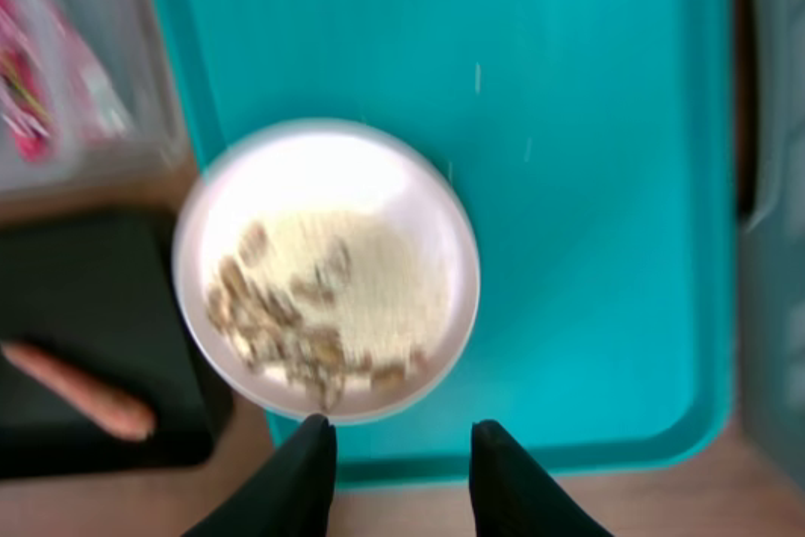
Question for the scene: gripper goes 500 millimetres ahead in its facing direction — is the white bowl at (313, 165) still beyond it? No.
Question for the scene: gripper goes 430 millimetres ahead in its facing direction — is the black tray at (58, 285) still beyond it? No.
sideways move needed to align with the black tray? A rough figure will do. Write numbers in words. Left two hundred fifty-four millimetres.
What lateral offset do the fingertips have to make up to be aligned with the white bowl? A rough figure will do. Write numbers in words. Left fifty-three millimetres.
